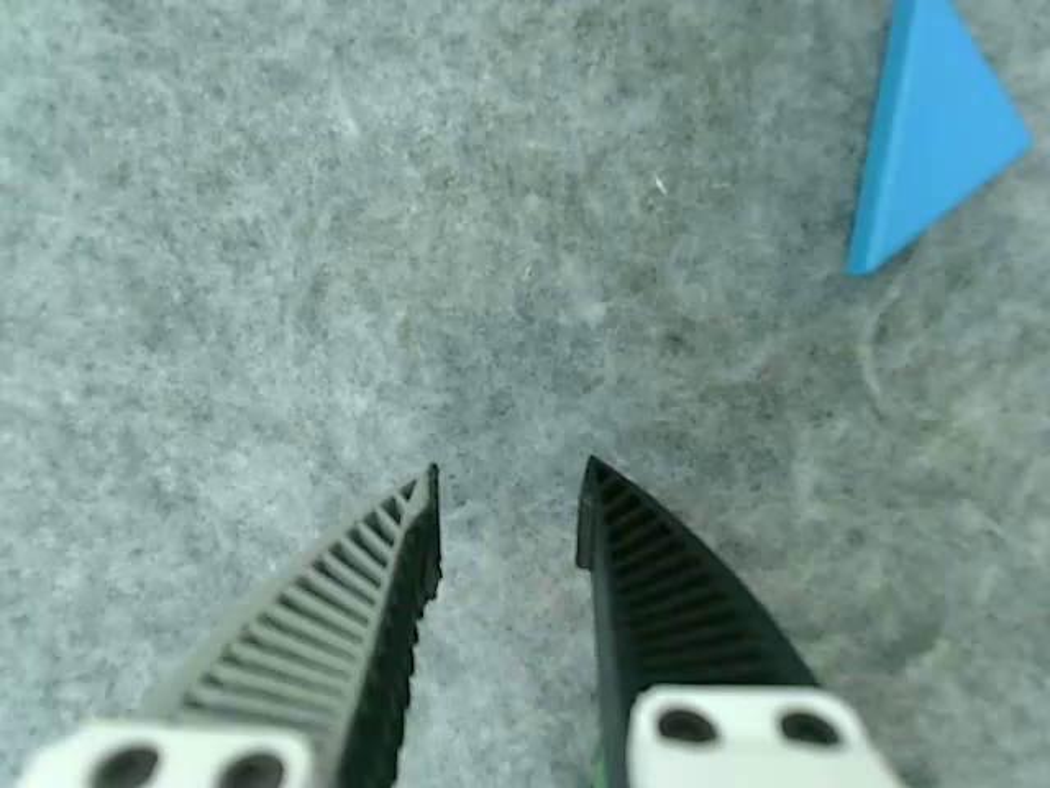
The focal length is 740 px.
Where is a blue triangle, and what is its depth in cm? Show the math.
Pixel: (937, 142)
Edge pixels: (870, 132), (1015, 159)
Size in pixels = √((1015 − 870)² + (159 − 132)²) = 147 px
Actual size ≈ 2.3 cm
Distance = focal length × actual size ÷ size in pixels = 740 × 2.3 ÷ 147 = 11.6 cm
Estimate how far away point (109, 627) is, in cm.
14.1
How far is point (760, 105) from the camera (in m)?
0.13
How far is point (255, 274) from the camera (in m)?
0.13
